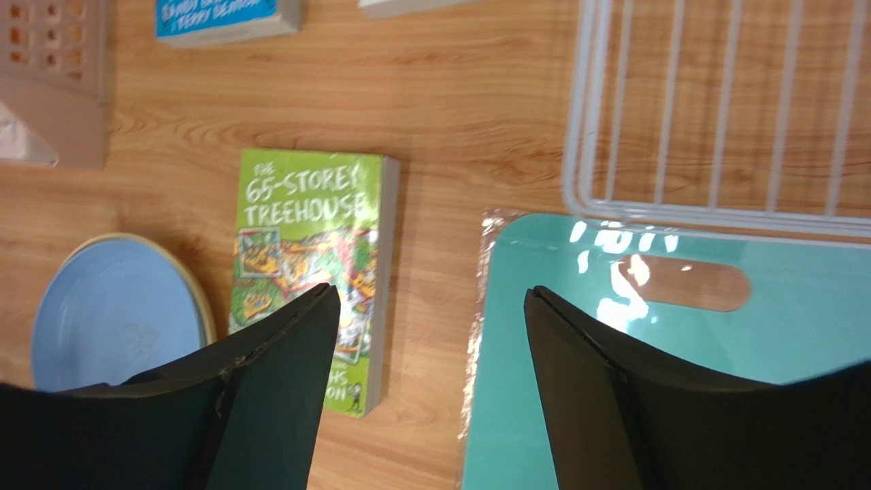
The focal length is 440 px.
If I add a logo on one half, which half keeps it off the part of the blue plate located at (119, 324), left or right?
right
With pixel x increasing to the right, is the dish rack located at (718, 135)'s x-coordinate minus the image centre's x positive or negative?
positive
